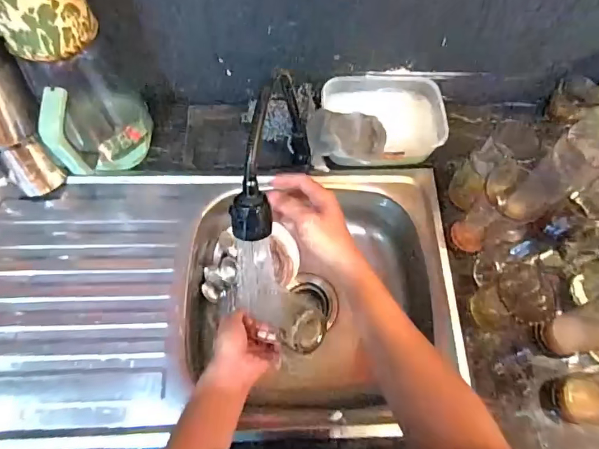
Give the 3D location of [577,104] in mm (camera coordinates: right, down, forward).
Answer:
(498, -216, 778)

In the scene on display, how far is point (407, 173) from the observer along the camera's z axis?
0.772m

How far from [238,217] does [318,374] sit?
0.922ft

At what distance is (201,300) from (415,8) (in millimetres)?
561

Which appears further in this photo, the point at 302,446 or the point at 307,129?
the point at 307,129

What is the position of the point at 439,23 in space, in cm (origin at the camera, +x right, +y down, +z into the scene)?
(21.3, -30.5, 65.1)

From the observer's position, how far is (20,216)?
771 millimetres

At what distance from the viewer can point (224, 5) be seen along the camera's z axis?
62.5cm

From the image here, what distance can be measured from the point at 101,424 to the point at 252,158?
424 millimetres

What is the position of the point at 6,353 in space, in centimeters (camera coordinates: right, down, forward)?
(-39.6, 17.2, 63.2)

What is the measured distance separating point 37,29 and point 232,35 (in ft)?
0.913

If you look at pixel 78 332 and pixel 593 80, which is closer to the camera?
pixel 78 332

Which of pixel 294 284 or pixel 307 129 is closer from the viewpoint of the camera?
pixel 307 129

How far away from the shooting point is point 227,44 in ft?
2.263

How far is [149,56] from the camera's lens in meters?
0.700

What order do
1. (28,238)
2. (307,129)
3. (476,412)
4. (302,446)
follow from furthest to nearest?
(28,238), (307,129), (302,446), (476,412)

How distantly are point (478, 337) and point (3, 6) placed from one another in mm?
723

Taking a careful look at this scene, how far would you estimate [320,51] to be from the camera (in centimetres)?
69.4

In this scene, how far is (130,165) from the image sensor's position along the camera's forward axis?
0.737 m

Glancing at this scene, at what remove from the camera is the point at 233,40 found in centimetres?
68.2

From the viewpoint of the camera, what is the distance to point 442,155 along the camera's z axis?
822mm

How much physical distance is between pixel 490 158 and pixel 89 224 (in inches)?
27.68

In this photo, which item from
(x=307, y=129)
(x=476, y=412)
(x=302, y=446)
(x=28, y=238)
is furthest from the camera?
(x=28, y=238)
